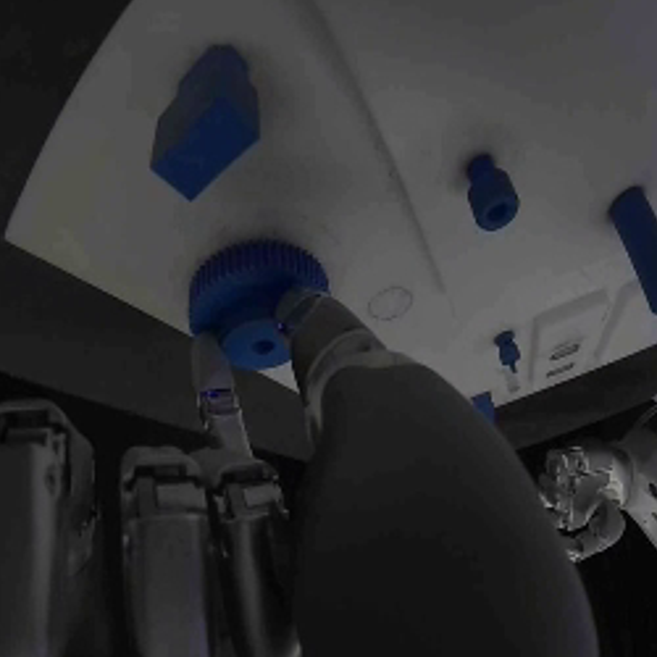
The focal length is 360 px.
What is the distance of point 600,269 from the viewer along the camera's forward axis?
0.572 feet

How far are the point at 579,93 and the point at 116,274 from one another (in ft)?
0.53

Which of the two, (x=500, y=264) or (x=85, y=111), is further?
(x=500, y=264)

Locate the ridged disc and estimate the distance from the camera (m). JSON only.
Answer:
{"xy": [245, 287], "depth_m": 0.131}

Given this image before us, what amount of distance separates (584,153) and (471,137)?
0.04m

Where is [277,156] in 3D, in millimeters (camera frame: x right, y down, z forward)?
(-15, -42, 104)

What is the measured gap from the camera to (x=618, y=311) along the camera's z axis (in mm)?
207

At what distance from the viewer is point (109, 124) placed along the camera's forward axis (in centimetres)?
8.2

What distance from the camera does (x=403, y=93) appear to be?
8.1 centimetres

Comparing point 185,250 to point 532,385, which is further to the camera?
point 532,385

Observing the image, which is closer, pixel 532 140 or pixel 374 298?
pixel 532 140

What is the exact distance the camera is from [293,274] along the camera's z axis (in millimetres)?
131

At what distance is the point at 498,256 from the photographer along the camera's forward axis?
13.4cm

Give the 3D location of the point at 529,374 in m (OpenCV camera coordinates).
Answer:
(0.179, 0.027, 0.286)

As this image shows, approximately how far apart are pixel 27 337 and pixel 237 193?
12.9cm

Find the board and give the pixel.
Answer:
[553,19]

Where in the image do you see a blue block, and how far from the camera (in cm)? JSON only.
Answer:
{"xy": [203, 119], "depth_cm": 6.3}

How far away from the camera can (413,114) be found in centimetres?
8.5

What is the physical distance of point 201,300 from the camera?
13.0cm

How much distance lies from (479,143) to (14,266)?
16.8 cm
